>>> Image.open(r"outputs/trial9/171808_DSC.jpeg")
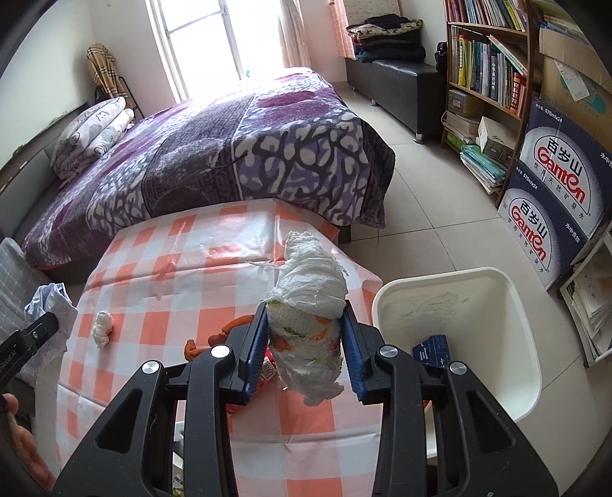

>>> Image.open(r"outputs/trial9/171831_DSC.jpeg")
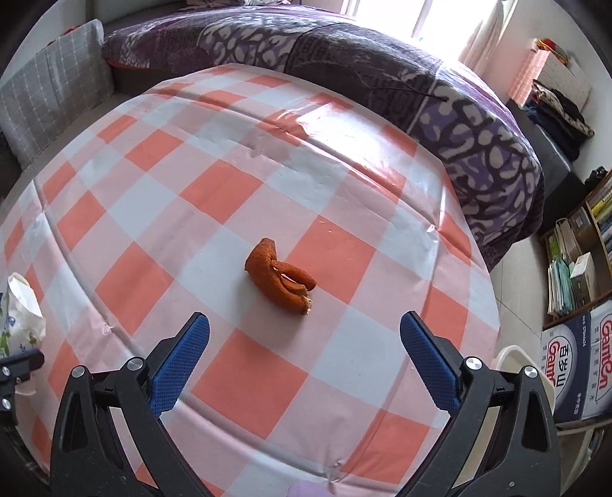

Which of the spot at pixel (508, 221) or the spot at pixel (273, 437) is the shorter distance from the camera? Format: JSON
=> {"estimate": "spot at pixel (273, 437)"}
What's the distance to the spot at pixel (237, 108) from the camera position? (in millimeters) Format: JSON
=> {"estimate_mm": 240}
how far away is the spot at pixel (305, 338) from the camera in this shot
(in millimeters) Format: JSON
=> {"estimate_mm": 149}
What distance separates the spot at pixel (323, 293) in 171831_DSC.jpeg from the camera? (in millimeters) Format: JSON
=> {"estimate_mm": 165}
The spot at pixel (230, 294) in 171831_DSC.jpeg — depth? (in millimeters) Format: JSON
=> {"estimate_mm": 153}
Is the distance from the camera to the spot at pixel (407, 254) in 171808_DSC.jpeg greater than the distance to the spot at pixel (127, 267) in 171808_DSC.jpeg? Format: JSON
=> {"estimate": true}
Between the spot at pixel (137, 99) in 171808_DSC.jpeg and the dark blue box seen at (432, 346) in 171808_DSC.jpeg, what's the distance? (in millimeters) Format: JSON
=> {"estimate_mm": 3117}
